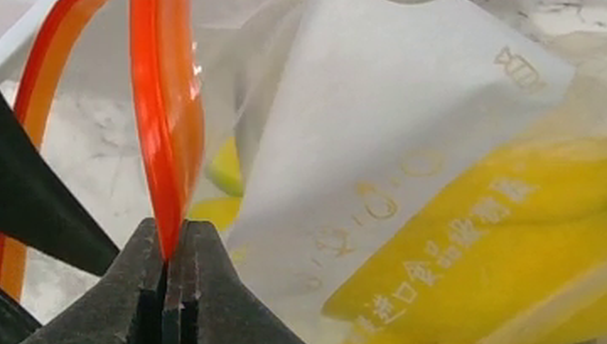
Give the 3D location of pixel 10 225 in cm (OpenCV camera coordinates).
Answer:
(-8.5, 1.6, 20.4)

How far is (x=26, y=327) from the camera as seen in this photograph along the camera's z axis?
17.6 cm

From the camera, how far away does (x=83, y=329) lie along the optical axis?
85 mm

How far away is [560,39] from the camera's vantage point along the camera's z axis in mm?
335

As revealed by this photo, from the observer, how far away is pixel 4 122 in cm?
18.6

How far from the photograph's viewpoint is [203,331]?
0.087 m

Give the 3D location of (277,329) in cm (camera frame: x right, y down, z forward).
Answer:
(-0.3, 1.9, 8.9)

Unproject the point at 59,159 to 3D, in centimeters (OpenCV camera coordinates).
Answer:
(-17.4, -0.9, 50.6)

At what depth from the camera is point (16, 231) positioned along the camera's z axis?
205 mm

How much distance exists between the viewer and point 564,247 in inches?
9.40

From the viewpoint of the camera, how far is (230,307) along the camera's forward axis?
0.096 m

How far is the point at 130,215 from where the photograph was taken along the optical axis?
457 mm
